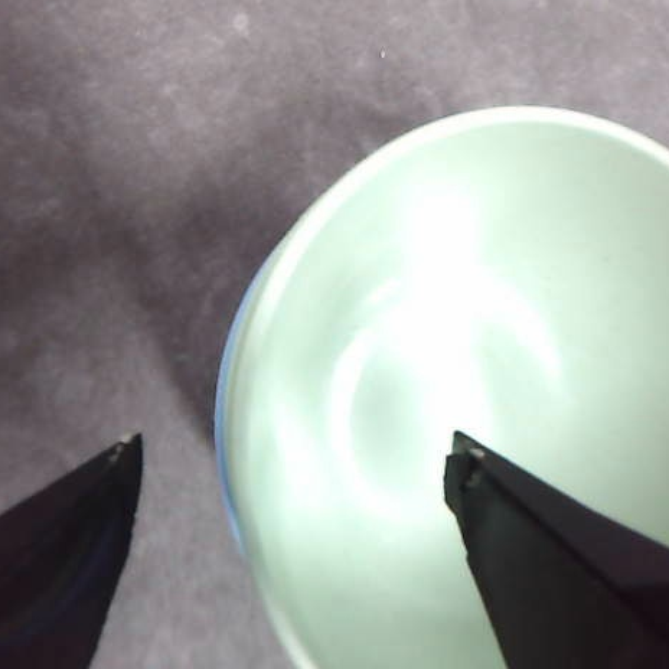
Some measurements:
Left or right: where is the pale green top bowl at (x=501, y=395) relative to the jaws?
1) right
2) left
1)

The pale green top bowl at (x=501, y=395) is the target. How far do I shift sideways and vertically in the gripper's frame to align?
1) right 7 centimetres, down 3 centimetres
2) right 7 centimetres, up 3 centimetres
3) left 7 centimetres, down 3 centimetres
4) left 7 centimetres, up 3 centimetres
1)

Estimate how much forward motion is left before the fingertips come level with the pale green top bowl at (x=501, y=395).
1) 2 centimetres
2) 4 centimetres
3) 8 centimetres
3)

